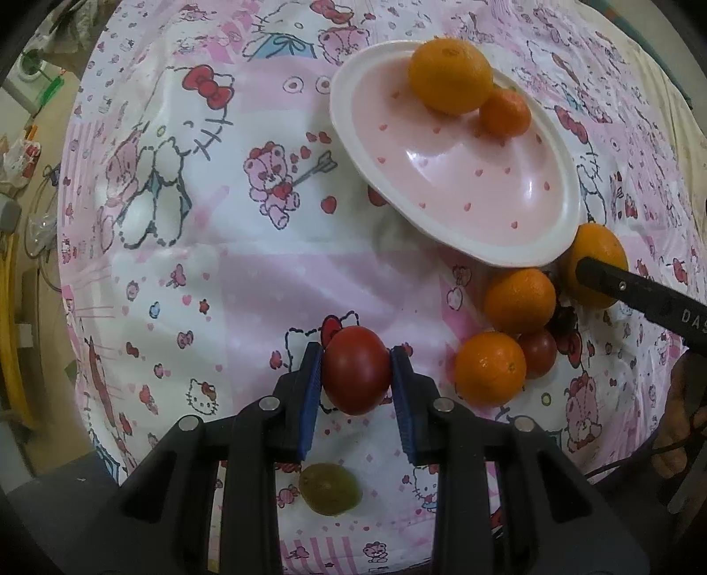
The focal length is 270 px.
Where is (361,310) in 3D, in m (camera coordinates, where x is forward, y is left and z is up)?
(0.140, -0.003, -0.013)

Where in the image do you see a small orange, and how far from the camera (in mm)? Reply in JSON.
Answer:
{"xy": [505, 113], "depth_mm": 149}

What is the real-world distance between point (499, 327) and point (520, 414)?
0.065m

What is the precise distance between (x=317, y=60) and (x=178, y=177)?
133 millimetres

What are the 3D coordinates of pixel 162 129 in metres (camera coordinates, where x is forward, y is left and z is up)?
(0.111, 0.114, 0.092)

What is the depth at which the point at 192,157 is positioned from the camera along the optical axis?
0.117m

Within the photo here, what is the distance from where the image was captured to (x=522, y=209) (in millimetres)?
165

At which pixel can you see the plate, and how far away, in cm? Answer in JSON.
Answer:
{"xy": [464, 177], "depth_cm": 16.5}

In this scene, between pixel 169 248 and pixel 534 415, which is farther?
pixel 534 415

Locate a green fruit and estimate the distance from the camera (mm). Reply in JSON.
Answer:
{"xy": [329, 489], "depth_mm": 100}

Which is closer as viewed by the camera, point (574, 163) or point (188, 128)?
point (188, 128)

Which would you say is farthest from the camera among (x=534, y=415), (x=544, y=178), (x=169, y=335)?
(x=544, y=178)

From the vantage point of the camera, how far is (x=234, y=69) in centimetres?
13.6

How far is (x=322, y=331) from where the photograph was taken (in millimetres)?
135

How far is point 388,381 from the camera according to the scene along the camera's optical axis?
0.111 meters

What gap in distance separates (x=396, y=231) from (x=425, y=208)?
2.2cm

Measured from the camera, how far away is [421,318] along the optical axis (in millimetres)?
146

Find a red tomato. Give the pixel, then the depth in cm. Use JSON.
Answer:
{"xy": [356, 376], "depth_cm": 10.4}

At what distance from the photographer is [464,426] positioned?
0.066 meters

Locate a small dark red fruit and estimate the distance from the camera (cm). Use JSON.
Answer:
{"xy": [538, 353], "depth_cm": 13.3}

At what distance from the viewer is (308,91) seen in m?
0.147

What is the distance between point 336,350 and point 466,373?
2.80 inches
